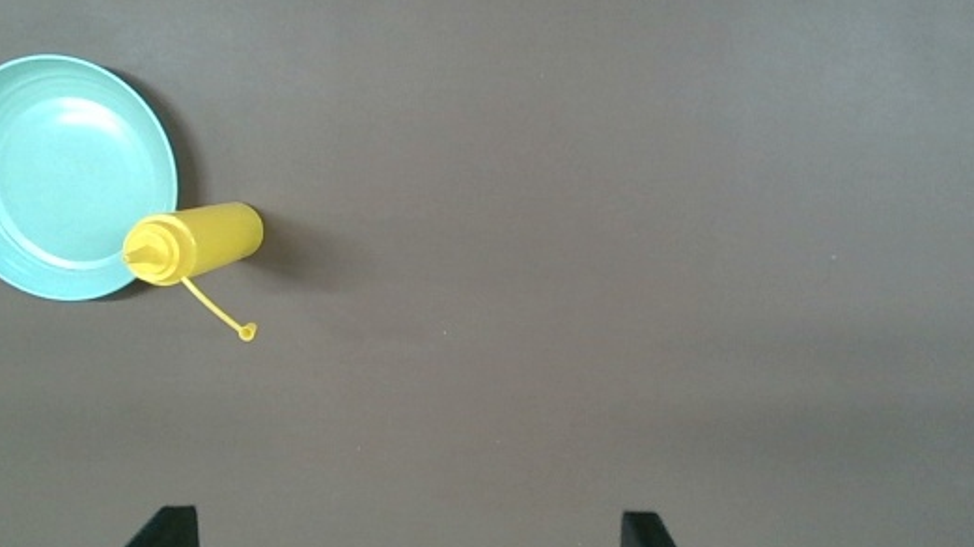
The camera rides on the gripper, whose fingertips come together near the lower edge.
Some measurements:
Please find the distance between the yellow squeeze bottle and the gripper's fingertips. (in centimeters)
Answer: 34.8 cm in a straight line.
